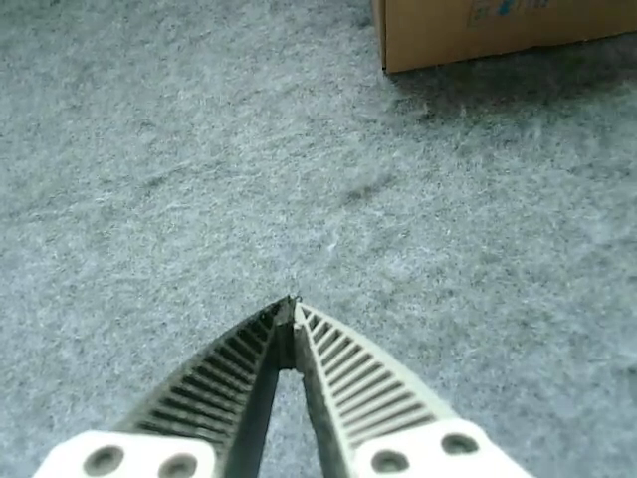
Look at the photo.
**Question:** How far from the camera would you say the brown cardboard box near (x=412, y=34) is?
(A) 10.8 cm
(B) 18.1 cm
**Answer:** (B)

